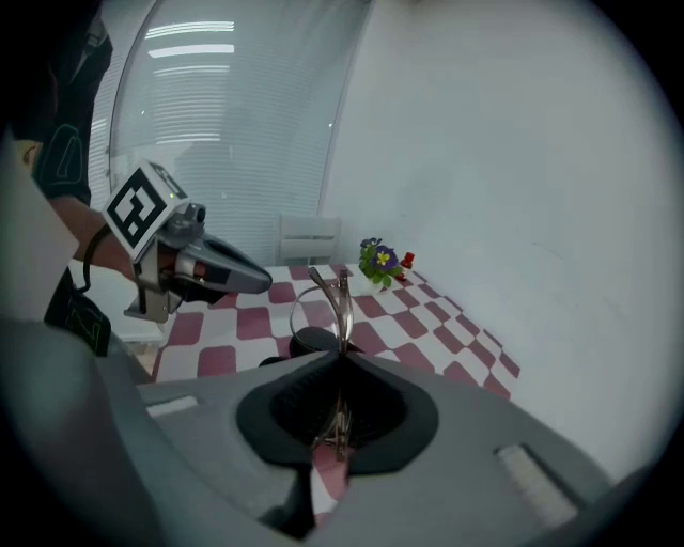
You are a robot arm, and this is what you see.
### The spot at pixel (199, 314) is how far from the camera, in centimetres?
25.5

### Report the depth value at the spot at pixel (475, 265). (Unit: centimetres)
44.9

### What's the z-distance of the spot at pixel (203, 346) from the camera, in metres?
0.208

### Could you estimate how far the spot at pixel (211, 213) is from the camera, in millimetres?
609

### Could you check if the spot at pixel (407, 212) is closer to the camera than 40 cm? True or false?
false

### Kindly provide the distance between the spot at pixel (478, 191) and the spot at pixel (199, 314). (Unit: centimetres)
82.5

